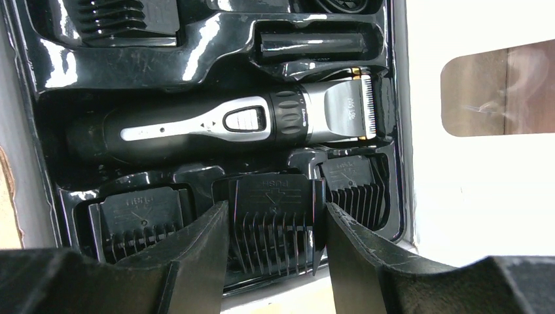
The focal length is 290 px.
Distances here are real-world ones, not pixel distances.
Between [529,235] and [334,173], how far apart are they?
10.9cm

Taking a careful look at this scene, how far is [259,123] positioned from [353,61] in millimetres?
71

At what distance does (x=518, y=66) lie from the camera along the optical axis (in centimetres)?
14.3

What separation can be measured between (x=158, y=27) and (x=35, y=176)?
0.285ft

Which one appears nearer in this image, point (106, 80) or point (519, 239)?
point (106, 80)

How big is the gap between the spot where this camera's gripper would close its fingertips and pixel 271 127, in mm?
46

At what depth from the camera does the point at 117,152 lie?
0.462ft

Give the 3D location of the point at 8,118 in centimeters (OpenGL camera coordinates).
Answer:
(-11.1, 1.7, -11.4)

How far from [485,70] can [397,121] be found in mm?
53

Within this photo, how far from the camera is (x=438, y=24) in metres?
0.159

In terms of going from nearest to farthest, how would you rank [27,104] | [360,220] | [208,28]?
[27,104] < [208,28] < [360,220]

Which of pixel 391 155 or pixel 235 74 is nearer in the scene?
pixel 235 74

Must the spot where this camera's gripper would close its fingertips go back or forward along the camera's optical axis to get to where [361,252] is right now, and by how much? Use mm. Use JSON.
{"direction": "back", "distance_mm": 69}

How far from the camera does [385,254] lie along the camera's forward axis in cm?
7.5

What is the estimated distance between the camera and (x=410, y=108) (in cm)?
17.6

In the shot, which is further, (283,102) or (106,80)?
(283,102)

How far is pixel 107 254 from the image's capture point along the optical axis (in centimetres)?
13.7

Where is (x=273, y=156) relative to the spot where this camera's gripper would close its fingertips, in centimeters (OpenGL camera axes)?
(-0.4, 2.9, -1.6)

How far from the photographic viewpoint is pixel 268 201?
133 mm

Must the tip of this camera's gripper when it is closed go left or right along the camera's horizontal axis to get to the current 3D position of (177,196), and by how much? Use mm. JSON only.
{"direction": "left", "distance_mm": 53}

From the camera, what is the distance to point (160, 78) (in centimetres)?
13.6

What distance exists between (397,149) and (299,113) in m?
0.071

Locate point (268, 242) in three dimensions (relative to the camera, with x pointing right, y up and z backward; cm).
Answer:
(-0.7, -4.0, -13.8)

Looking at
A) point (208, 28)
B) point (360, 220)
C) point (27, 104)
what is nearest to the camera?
point (27, 104)

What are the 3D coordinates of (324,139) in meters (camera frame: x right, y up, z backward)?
(0.025, 0.014, -0.175)

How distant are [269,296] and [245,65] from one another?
12.7 centimetres

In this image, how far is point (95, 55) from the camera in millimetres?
126
